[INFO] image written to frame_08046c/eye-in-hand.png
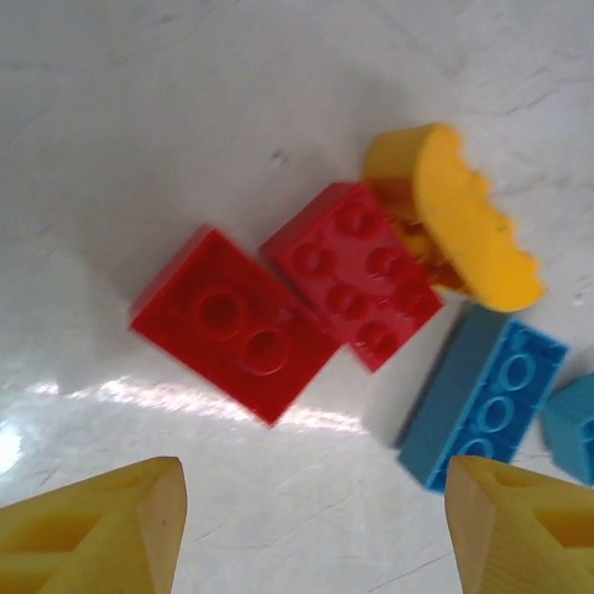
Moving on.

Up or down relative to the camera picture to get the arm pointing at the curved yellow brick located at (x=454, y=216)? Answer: Up
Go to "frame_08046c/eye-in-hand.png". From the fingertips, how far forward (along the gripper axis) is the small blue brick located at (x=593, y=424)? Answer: 86 millimeters
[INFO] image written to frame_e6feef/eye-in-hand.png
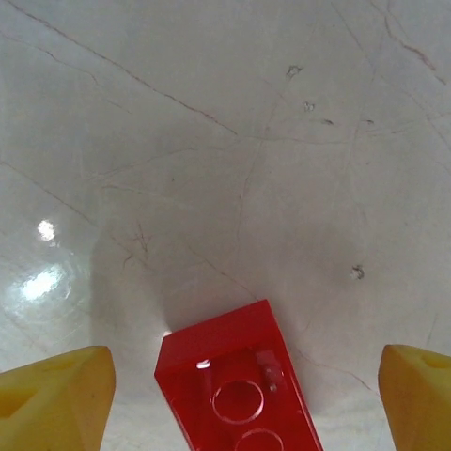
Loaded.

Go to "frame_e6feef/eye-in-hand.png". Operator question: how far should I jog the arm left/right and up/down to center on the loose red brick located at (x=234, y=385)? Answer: Left 3 millimeters; down 1 millimeter
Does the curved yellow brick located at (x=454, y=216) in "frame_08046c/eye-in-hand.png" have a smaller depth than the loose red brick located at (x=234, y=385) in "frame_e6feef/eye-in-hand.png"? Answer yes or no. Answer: No
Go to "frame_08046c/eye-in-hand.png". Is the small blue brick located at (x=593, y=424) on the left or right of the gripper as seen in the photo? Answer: Right
